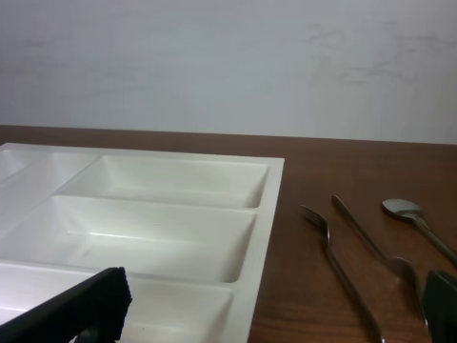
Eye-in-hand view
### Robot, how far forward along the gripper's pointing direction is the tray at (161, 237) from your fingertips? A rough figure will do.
Something like 0.22 metres.

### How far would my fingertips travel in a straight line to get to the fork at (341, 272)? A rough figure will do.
roughly 0.24 metres

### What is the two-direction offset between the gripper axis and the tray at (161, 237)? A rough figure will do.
Go 0.13 metres to the left and 0.15 metres down.

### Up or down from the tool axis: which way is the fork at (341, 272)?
In gripper coordinates, pointing straight at the fork at (341, 272) requires the gripper to move down.

